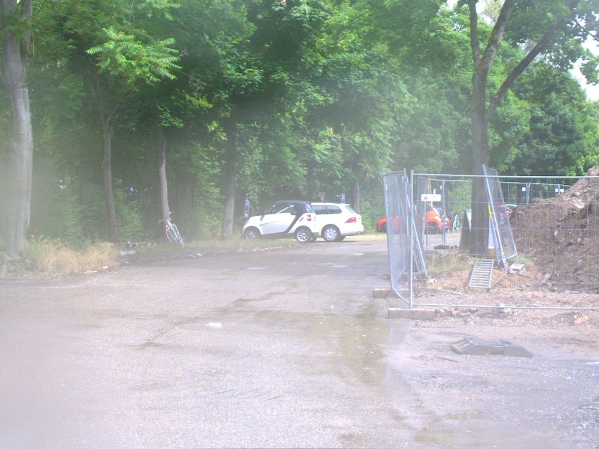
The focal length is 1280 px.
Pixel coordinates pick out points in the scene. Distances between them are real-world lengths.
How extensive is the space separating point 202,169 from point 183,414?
35.6 metres

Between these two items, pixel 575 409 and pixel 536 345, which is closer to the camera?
pixel 575 409

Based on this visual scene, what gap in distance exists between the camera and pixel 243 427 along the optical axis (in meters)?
9.51

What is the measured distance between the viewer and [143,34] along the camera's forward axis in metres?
25.5

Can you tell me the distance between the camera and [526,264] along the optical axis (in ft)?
84.0

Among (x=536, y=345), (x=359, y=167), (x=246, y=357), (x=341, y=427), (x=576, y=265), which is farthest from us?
(x=359, y=167)

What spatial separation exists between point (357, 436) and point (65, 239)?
63.5ft

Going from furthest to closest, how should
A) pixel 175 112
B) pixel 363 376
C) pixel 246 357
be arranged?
pixel 175 112, pixel 246 357, pixel 363 376

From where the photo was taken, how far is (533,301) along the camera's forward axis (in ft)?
65.9

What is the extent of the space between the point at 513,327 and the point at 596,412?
6.50 meters

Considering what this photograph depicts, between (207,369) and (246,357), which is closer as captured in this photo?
(207,369)

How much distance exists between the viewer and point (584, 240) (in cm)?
2849

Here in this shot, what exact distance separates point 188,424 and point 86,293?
1303 centimetres

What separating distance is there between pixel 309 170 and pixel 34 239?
27.8m

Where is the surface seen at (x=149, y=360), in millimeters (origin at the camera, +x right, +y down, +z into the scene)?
(-1556, 1407, 13317)

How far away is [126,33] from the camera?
78.6 ft

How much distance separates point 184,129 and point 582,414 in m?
26.2

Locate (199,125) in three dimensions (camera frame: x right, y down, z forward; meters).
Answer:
(-2.93, -2.88, 37.58)

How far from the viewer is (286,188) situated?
53.9 m

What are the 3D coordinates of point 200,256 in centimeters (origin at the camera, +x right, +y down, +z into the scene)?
(-254, 82, 3295)

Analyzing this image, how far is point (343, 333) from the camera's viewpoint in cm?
1636

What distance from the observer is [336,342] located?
1535 cm
